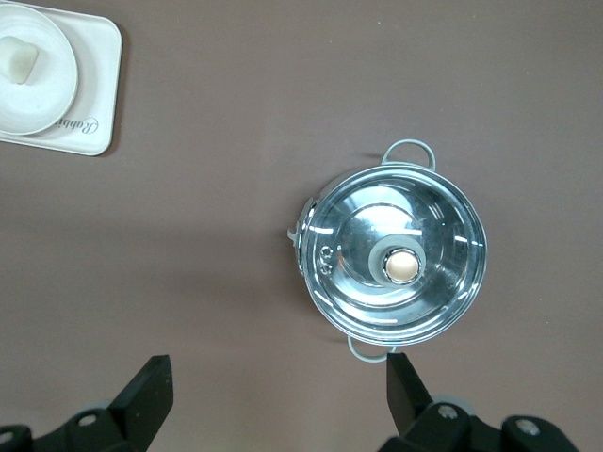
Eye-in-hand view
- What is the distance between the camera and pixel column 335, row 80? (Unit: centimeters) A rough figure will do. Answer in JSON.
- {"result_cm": 59}
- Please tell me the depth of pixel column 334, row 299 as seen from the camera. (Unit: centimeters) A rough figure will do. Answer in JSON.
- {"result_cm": 51}
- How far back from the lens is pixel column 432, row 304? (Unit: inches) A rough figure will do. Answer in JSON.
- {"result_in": 20}
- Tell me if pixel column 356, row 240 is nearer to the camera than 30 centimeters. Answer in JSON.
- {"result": false}
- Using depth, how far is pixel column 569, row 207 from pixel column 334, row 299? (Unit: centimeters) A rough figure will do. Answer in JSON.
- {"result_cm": 42}
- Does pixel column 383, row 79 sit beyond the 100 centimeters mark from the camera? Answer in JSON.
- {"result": false}
